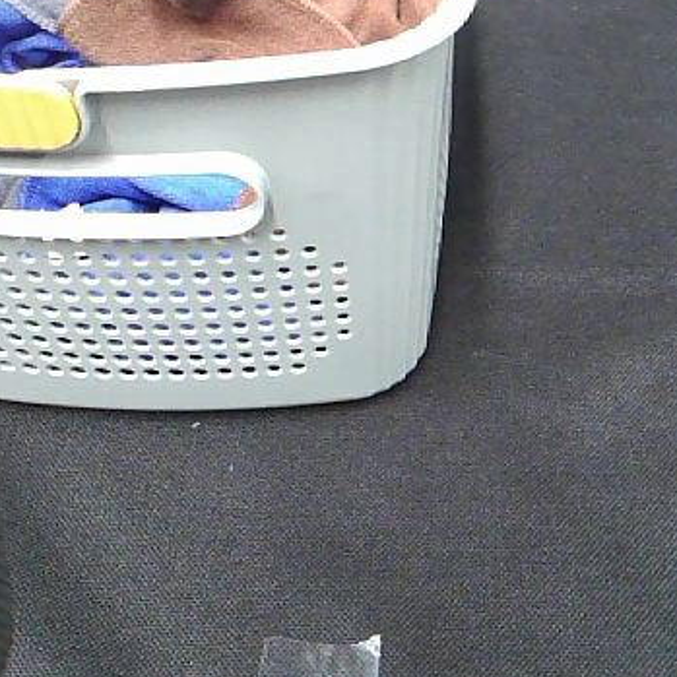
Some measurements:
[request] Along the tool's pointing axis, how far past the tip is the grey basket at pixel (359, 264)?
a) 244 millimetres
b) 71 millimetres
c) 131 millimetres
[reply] a
